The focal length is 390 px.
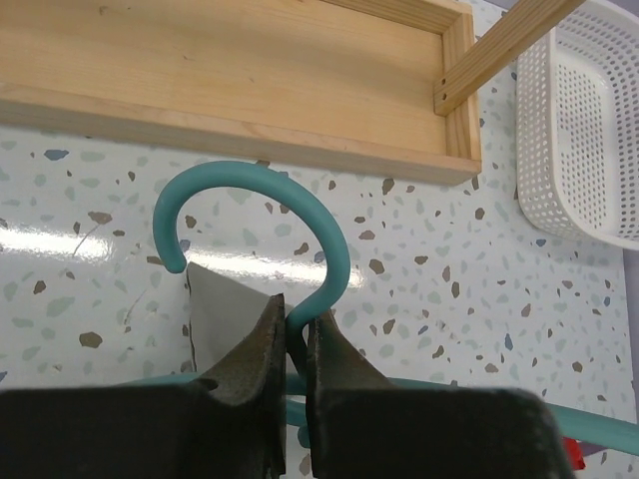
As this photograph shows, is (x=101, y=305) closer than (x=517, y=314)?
Yes

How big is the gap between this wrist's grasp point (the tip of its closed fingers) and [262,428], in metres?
0.07

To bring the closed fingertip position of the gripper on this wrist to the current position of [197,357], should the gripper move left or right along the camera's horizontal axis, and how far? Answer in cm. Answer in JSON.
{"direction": "left", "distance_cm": 11.5}

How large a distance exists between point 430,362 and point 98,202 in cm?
40.1

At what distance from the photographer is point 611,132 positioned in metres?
0.63

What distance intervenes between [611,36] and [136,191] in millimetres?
720

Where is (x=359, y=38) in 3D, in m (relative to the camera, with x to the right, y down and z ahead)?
(0.044, -0.265, 0.501)

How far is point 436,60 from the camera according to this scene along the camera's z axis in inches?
21.15

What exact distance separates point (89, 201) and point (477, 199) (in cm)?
46.2

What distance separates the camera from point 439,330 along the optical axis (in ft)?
1.56

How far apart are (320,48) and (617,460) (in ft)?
2.22

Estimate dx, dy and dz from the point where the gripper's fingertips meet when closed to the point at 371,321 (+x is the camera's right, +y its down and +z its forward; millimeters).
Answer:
(61, 66, 299)

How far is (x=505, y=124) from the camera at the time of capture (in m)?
0.57

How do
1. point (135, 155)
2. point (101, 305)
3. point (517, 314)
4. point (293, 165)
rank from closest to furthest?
point (101, 305)
point (135, 155)
point (293, 165)
point (517, 314)

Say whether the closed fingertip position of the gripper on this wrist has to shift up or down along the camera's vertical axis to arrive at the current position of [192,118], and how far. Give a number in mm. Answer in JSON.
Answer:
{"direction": "up", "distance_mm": 141}

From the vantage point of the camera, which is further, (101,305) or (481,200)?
(481,200)

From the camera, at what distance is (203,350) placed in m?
0.37

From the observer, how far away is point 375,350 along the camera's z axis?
17.42 inches

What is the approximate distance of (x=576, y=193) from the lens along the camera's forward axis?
0.59 metres

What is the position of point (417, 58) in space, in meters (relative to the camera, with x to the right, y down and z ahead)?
(0.125, -0.251, 0.527)

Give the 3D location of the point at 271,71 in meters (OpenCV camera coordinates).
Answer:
(-0.064, -0.200, 0.451)

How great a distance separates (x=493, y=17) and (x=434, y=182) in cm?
31.6

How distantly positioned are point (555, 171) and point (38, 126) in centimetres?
55.5

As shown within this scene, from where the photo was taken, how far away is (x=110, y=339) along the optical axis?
1.172ft

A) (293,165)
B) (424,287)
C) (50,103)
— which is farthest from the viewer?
(424,287)

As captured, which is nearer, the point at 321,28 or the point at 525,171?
the point at 321,28

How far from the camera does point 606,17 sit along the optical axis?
57.3 centimetres
